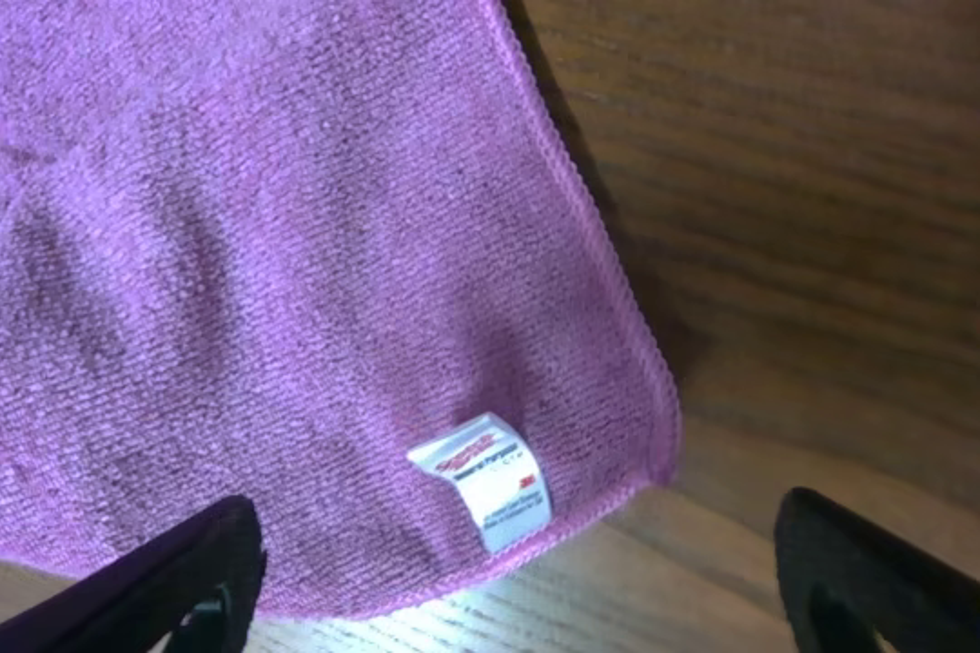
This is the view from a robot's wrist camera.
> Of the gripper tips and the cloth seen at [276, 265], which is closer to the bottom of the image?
the gripper tips
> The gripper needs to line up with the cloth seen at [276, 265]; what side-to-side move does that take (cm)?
left by 5.5
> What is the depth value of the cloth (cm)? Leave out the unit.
14.1
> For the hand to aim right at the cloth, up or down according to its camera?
up
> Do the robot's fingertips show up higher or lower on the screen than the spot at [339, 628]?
higher
